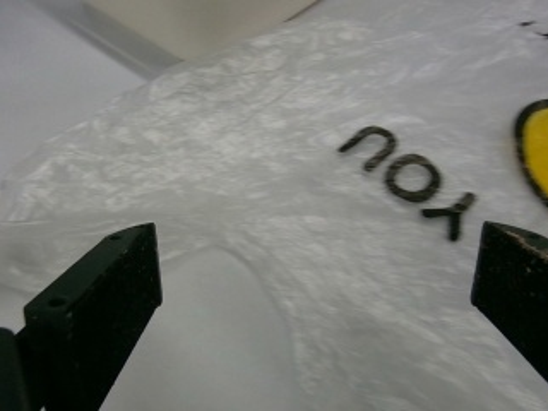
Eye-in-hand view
Compute the depth of the point at x=48, y=178 in camera coordinates.
(A) 206 mm (B) 852 mm (C) 419 mm
Answer:
(A)
Which has the larger depth value, the point at x=504, y=295 or the point at x=329, y=110?
(A) the point at x=504, y=295 (B) the point at x=329, y=110
Answer:
(B)
Has the point at x=345, y=158 got more than 100 mm of space between it and the camera?
(A) No (B) Yes
Answer:
(B)
How far away from the viewer does the point at x=206, y=310 sit?
(A) 264 mm (B) 158 mm
Answer:
(B)
If you measured straight from the point at x=264, y=295 to the point at x=345, y=158 with a ruler, what would you get?
(A) 86 mm (B) 336 mm (C) 213 mm (D) 135 mm
Answer:
(A)
For the log: distance between the point at x=329, y=110 and the point at x=206, y=310?
(A) 254 mm (B) 134 mm
Answer:
(B)
What's the depth to the point at x=264, y=295?
(A) 160 mm (B) 84 mm
Answer:
(A)
What depth would a depth sensor at the camera report for the point at x=160, y=384?
(A) 142 mm (B) 245 mm
Answer:
(A)
